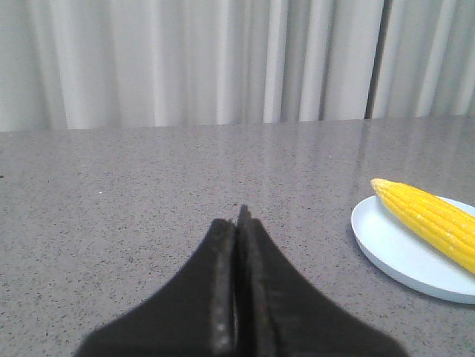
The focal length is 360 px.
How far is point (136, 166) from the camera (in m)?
0.591
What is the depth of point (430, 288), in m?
0.331
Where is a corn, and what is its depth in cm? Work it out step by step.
Location: (441, 223)
Edges: (417, 234), (441, 199)
Size in pixels = sqrt((441 - 417)**2 + (234 - 199)**2) = 42 px
Physical size ~ 4.9 cm
Distance from the camera = focal length * physical size / size in pixels = 360 * 4.9 / 42 = 42.0 cm
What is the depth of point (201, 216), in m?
0.460
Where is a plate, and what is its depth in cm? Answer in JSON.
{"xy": [395, 249], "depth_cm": 40.1}
